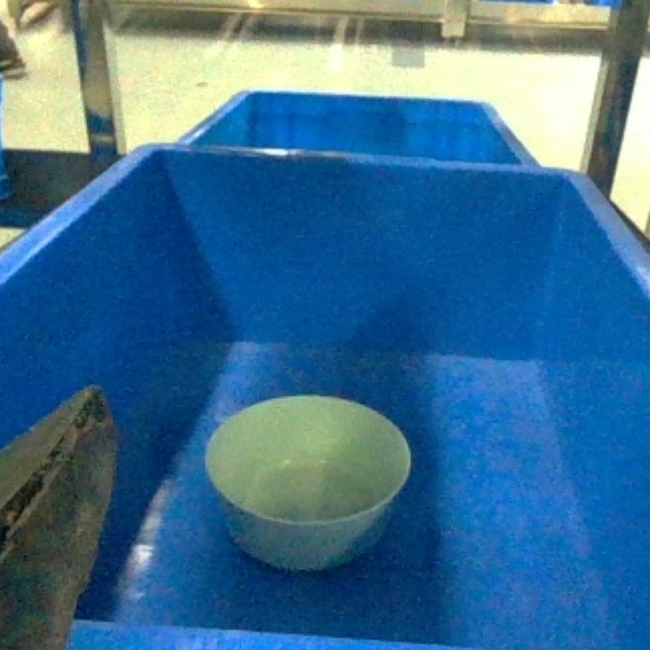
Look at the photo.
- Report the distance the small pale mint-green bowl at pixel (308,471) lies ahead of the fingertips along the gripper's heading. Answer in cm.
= 30.2
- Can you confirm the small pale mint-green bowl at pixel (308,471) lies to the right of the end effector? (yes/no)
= no
